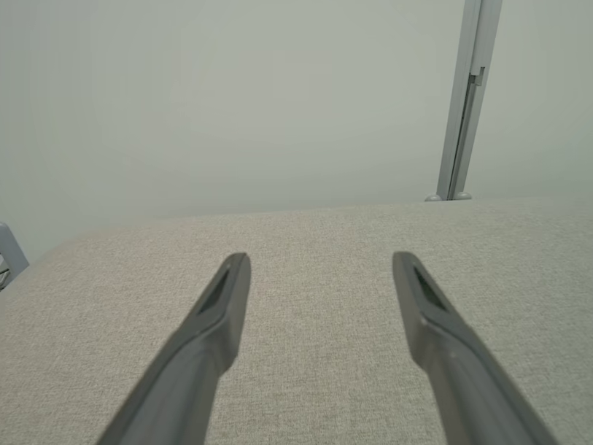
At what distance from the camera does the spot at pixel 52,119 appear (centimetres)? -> The depth of the spot at pixel 52,119 is 71.9 cm.
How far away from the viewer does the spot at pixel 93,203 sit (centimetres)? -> In camera coordinates, the spot at pixel 93,203 has a depth of 80.5 cm.
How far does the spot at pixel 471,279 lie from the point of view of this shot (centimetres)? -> The spot at pixel 471,279 lies at roughly 31.3 cm from the camera.
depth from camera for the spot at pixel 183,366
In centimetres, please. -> From where the picture was taken, the spot at pixel 183,366 is about 6.9 cm away.
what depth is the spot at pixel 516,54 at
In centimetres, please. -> The spot at pixel 516,54 lies at roughly 65.6 cm from the camera.
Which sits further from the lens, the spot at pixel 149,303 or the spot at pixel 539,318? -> Checking the spot at pixel 539,318 against the spot at pixel 149,303, the farther from the camera turns out to be the spot at pixel 149,303.
